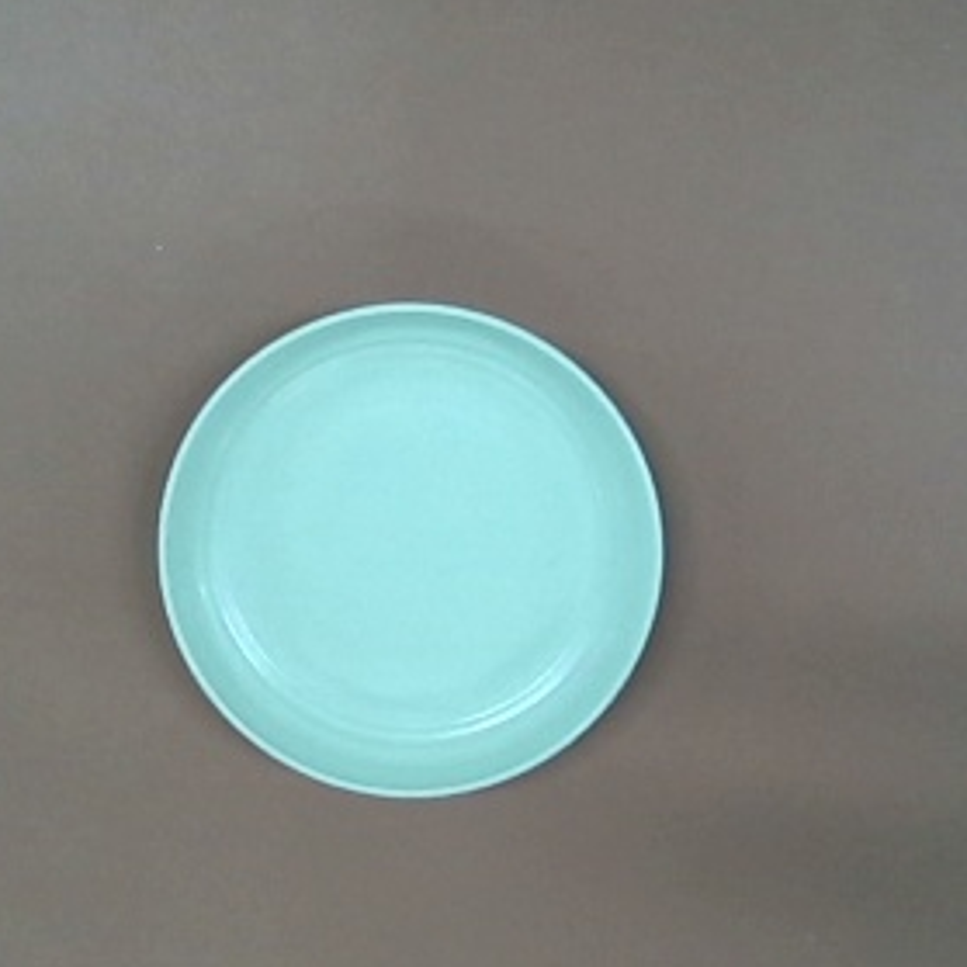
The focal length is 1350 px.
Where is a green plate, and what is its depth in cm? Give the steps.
Location: (417, 549)
Opposite edges: (157, 552), (663, 552)
Span in pixels = 663 - 157 = 506 px
Actual span ≈ 20.2 cm
Distance from the camera = focal length * actual span / span in pixels = 1350 * 20.2 / 506 = 53.9 cm
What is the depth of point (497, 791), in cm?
57.5
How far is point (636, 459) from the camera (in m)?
0.523
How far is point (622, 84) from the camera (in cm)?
51.9
